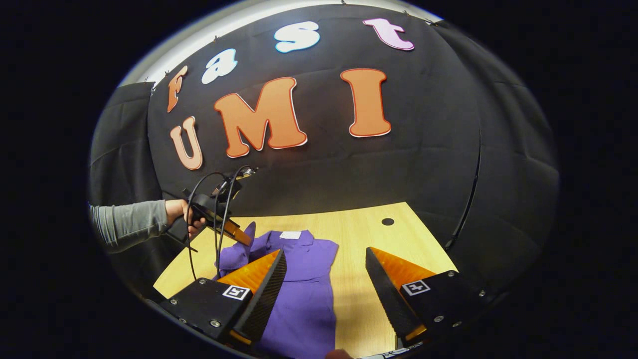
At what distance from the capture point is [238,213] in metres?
0.822

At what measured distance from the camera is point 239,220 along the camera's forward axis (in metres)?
0.814

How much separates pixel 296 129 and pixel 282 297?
613 millimetres

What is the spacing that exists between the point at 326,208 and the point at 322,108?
19.94 inches

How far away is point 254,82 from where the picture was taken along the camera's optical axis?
44.7 centimetres

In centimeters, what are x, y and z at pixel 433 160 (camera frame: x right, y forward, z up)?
(50.1, 57.1, 11.7)

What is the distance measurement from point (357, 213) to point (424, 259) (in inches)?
16.24

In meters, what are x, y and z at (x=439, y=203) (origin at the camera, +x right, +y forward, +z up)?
(0.631, 0.669, -0.116)

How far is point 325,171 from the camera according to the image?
2.121 feet

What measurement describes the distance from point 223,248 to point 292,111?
2.286 feet

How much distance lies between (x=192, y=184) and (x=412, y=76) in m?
1.239

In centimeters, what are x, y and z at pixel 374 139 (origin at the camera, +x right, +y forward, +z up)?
(20.3, 55.5, 18.8)

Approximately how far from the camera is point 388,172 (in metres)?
0.634

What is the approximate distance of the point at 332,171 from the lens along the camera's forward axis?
64.5cm

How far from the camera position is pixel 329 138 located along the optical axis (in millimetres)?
562

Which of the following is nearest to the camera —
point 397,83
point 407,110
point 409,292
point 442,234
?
point 409,292

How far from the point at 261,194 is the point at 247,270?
2.207ft

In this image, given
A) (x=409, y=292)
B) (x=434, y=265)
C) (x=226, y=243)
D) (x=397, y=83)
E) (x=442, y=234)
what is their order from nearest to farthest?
(x=409, y=292), (x=434, y=265), (x=397, y=83), (x=226, y=243), (x=442, y=234)

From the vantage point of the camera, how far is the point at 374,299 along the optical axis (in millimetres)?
287

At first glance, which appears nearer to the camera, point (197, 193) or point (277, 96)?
point (277, 96)

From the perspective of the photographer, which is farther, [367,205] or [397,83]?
[367,205]

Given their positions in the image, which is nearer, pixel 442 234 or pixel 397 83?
pixel 397 83

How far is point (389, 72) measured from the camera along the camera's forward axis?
396mm
